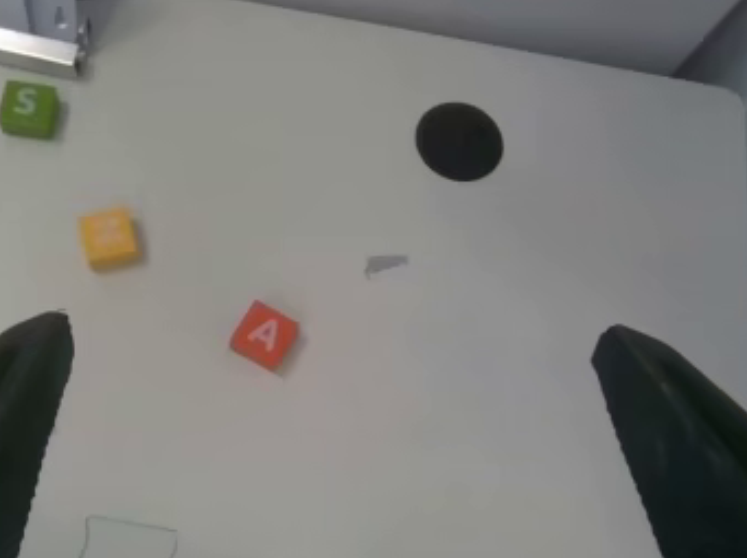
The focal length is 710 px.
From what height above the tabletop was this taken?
Approx. 0.404 m
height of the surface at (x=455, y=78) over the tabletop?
Approx. 0.000 m
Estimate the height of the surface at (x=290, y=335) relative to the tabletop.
Approx. 0.015 m
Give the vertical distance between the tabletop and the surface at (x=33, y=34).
Approx. 0.018 m
